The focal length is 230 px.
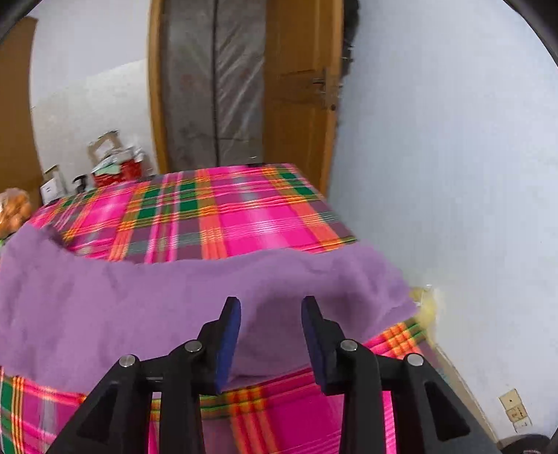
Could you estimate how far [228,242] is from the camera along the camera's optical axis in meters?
0.283

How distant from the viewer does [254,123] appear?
1710 mm

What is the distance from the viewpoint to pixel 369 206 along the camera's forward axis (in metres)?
1.060

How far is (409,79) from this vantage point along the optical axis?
62.0 cm

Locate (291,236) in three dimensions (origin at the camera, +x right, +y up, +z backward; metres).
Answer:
(0.017, -0.012, -0.299)

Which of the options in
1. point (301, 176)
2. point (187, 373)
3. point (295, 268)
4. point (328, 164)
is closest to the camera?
point (187, 373)

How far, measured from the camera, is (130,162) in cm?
105.6

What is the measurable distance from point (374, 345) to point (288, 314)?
0.280 feet

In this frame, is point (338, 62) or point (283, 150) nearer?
point (338, 62)

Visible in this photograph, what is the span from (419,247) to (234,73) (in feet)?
5.464

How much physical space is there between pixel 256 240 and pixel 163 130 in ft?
4.592

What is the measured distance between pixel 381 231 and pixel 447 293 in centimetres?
43.9

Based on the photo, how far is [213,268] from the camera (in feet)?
0.696

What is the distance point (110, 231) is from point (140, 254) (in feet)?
0.336

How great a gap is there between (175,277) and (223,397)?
12.3cm

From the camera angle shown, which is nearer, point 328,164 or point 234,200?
point 234,200

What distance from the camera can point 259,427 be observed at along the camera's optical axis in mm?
110

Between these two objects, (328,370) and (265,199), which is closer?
(328,370)

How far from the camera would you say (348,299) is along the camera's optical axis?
18.5cm

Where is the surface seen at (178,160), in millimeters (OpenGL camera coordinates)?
(-789, 538, -1619)

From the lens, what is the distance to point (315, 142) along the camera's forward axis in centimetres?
94.3

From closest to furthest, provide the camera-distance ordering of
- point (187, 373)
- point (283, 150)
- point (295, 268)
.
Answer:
point (187, 373), point (295, 268), point (283, 150)

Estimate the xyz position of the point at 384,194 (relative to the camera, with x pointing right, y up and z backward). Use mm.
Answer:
(478, 155, -944)
